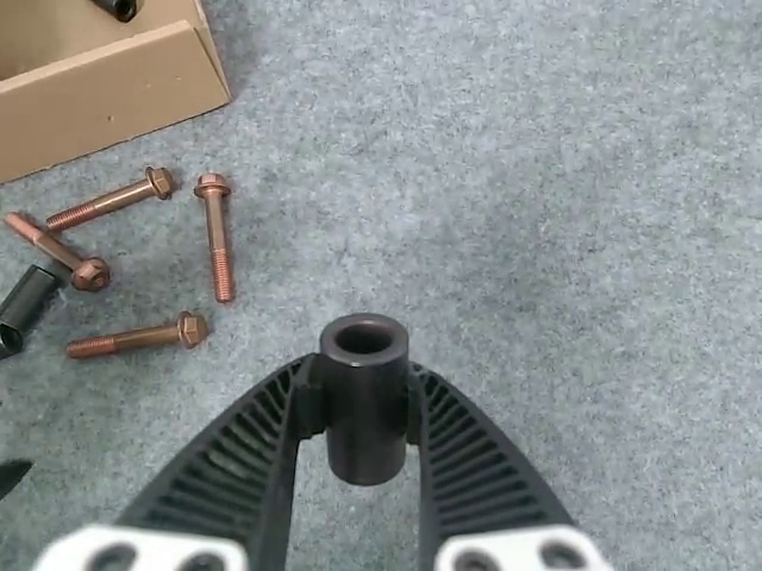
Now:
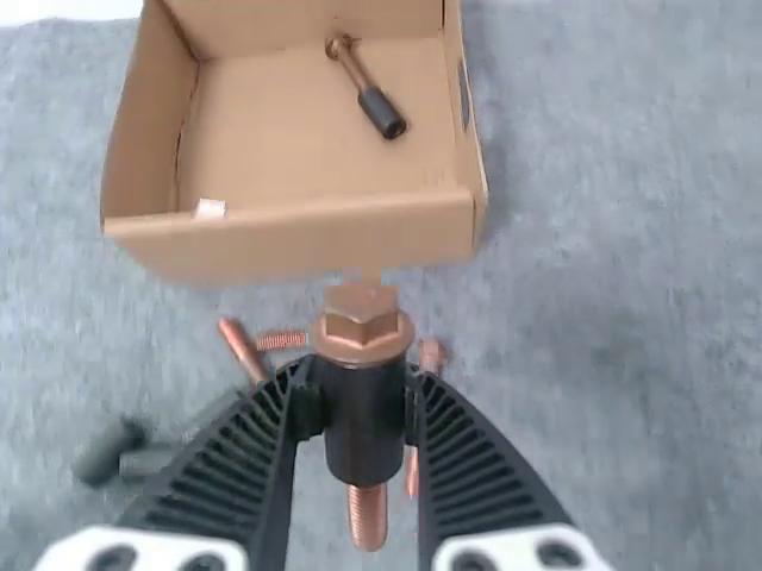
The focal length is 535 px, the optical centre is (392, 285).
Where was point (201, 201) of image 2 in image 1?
out of view
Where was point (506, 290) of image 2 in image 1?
[270, 123]
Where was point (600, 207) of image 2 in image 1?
[335, 36]
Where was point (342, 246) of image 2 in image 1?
[99, 110]
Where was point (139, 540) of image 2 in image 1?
on the gripper
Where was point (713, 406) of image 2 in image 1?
[448, 170]
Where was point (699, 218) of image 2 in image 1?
[416, 27]
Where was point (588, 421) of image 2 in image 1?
[357, 208]
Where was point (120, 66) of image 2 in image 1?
out of view
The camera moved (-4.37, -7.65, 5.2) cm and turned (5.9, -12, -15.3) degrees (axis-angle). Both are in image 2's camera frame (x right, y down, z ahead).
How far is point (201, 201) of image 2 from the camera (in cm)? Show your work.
Match in image 1: out of view, so can't triangulate
Estimated depth ≈ 34.3 cm
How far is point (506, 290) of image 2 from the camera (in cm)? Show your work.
Match in image 1: (270, 123)
Lens distortion: small
Without the rotation = (270, 123) rotated by (-5.9, 12, 15.3) degrees = (422, 173)
Parallax in y = 173 − 290 = -117 px
Pixels from centre = 173 − 285 = -112 px
Depth = (focal length × move down − pixels from centre × move ahead) / parallax = (535 × (-7.65) − (-112) × 5.2) / (-117) = (-4092.75 − (-582.4)) / (-117) = -3510.35 / (-117) = 30.0 cm
